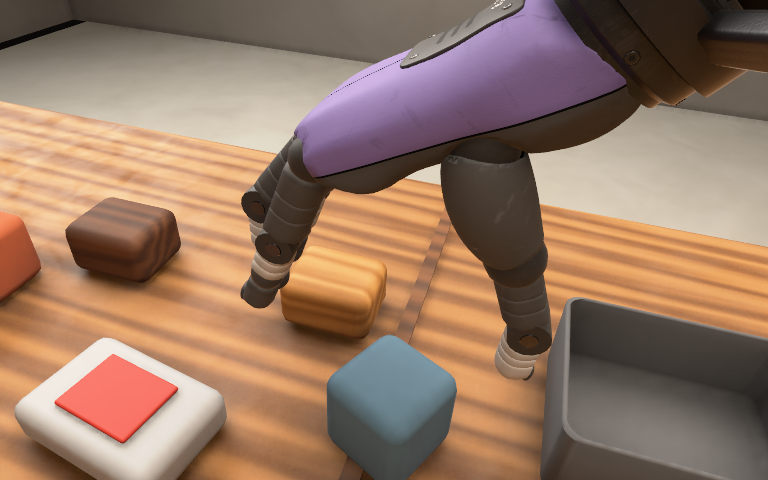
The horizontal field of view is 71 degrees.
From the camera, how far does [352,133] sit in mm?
164

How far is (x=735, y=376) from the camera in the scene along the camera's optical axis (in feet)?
1.012

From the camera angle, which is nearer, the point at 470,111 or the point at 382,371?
the point at 470,111

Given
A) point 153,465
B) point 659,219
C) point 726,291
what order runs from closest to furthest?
point 153,465 < point 726,291 < point 659,219

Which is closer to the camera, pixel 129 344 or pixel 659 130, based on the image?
pixel 129 344

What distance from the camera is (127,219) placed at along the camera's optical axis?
1.220ft

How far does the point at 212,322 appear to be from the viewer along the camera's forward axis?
13.75 inches

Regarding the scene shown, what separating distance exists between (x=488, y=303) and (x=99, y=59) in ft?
10.049

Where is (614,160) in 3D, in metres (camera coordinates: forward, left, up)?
(2.159, -0.926, 0.319)

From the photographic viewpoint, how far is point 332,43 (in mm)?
2979

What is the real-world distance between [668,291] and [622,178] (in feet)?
5.923

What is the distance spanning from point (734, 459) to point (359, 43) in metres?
2.923

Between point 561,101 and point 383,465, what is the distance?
7.19 inches

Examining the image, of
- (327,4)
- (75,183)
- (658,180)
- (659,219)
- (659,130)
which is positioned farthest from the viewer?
(327,4)

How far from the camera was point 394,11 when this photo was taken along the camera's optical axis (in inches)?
109.70

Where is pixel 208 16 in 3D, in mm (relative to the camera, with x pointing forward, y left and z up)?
(3103, 1013, 1290)

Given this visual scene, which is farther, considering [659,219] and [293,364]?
[659,219]

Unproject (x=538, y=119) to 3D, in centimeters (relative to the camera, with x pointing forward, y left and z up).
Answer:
(14.5, -4.2, 3.3)

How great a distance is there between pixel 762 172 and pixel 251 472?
97.27 inches

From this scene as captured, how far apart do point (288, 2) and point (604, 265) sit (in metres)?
2.909

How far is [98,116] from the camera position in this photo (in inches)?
88.94

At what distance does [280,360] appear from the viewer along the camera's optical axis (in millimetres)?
327

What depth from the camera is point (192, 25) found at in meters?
3.165
